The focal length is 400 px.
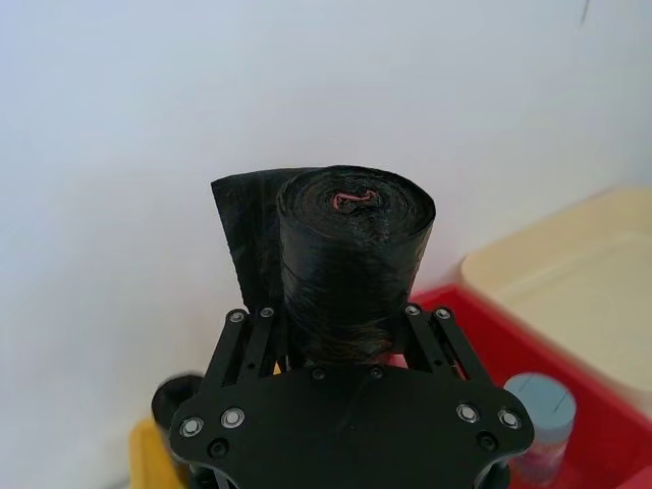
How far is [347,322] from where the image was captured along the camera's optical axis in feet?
0.454

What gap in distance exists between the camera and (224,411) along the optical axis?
0.352 feet

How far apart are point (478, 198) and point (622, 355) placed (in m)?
0.232

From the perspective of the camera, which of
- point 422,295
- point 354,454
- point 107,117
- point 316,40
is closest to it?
point 354,454

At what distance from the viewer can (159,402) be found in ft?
0.808

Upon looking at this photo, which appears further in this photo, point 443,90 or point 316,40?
point 443,90

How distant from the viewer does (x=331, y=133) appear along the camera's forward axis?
34.6 cm

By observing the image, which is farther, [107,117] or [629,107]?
[629,107]

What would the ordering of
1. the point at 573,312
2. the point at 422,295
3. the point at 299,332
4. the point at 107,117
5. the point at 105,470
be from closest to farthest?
the point at 299,332 → the point at 107,117 → the point at 105,470 → the point at 422,295 → the point at 573,312

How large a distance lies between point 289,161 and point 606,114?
438 millimetres

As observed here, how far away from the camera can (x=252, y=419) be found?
105mm

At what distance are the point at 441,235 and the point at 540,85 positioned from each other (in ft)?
0.651

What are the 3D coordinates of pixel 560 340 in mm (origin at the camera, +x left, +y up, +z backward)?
(-276, -111, -466)

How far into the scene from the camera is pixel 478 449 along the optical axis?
9.5cm

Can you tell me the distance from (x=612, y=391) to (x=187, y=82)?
399mm

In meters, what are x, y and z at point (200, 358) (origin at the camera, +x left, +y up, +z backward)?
(0.112, -0.100, -0.359)

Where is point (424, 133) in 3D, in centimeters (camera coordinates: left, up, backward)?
(-9.8, 11.1, -39.6)

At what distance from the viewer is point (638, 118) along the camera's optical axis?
0.541m

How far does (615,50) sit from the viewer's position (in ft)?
1.524

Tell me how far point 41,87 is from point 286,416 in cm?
24.9

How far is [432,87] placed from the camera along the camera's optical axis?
0.378m

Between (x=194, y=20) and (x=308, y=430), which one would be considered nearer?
(x=308, y=430)

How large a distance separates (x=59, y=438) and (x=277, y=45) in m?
0.349
